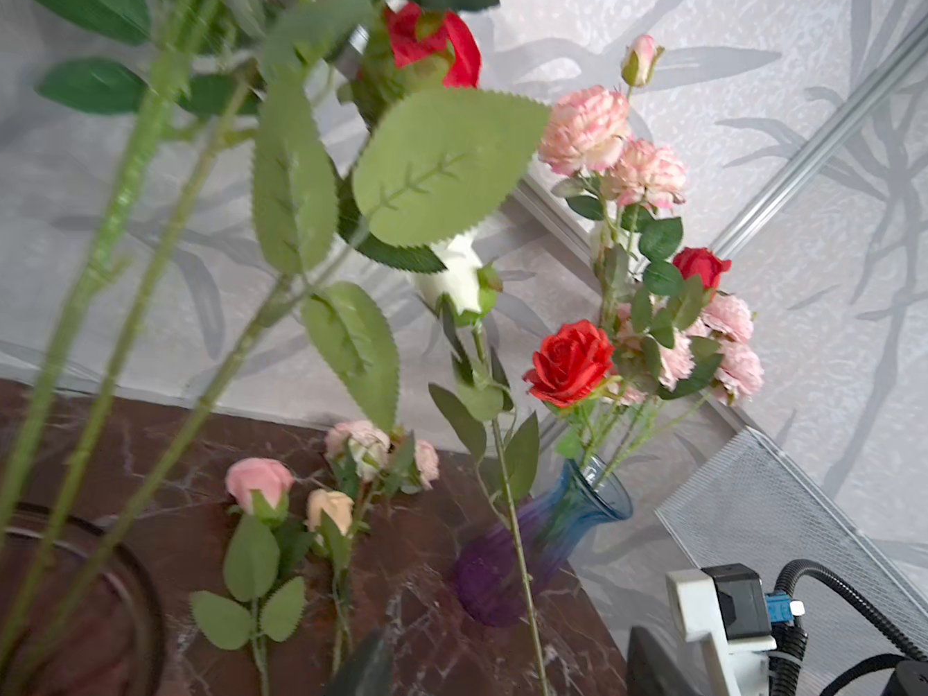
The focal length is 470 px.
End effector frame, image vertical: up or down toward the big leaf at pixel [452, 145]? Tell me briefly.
The gripper should go up.
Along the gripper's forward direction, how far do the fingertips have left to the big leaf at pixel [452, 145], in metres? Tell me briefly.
0.116 m along the approach axis.
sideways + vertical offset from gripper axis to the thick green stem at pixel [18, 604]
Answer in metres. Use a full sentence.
It's 0.155 m to the left and 0.036 m down in the gripper's frame.
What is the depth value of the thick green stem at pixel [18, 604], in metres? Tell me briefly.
0.148 m, roughly.
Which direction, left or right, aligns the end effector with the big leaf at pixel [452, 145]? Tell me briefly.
I'm going with left.
